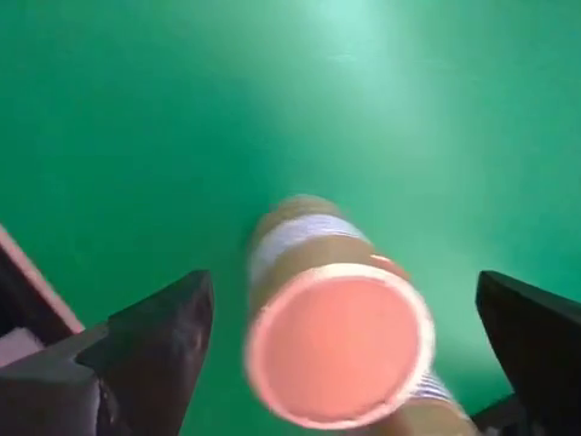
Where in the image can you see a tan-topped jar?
(337,327)

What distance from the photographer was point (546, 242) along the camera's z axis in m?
0.291

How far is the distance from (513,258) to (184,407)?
282 millimetres

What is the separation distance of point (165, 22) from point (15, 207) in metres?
0.132

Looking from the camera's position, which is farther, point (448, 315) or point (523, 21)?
point (448, 315)

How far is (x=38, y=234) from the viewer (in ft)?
0.766

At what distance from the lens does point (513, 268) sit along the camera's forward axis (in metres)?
0.295

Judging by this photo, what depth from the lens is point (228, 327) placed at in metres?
0.281

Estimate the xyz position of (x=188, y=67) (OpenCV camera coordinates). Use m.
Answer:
(-0.056, -0.083, 0.221)

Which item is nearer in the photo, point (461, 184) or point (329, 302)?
point (329, 302)

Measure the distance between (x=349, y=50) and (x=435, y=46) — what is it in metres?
0.054

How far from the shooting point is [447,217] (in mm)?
275

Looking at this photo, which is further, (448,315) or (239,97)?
(448,315)

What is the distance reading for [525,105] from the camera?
0.830 feet

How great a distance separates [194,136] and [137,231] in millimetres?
68

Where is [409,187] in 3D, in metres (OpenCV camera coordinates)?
(0.081, -0.021, 0.264)

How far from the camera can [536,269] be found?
0.985 ft

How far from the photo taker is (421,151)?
25.6 cm
